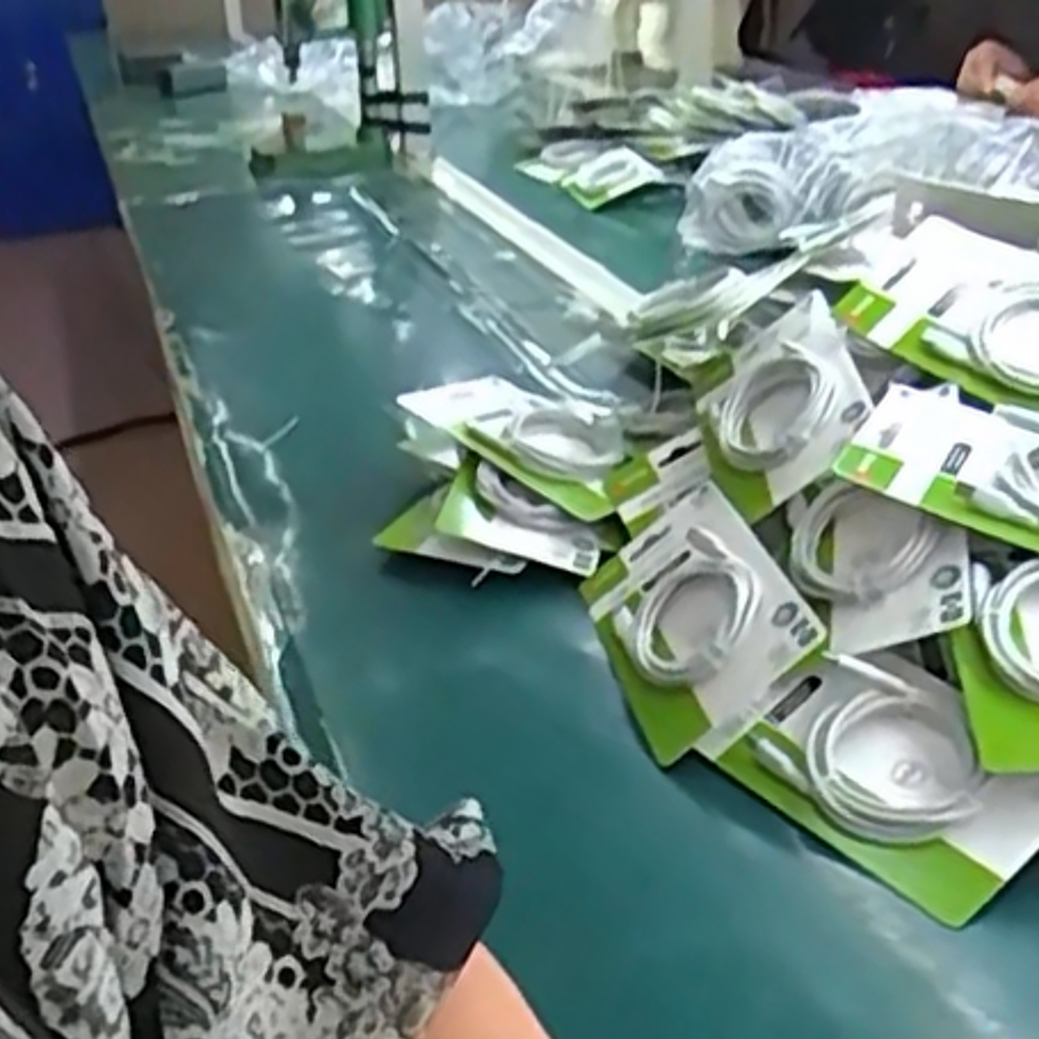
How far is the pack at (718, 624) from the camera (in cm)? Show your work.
Endpoints: (618, 554), (747, 724)
Physical size ≈ 11.2 cm
Apparent size = √((747 - 618)² + (724 - 554)²) = 213 px
Focal length ≈ 1300 px
Distance from the camera = focal length × physical size / apparent size = 1300 × 11.2 / 213 = 68.4 cm
